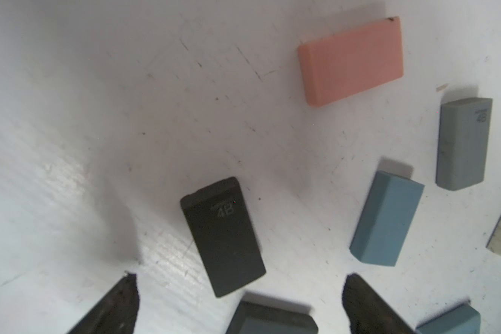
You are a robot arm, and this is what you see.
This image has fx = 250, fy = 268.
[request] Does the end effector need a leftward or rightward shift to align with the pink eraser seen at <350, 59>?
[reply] My answer: right.
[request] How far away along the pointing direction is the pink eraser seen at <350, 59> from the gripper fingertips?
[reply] 46 mm.
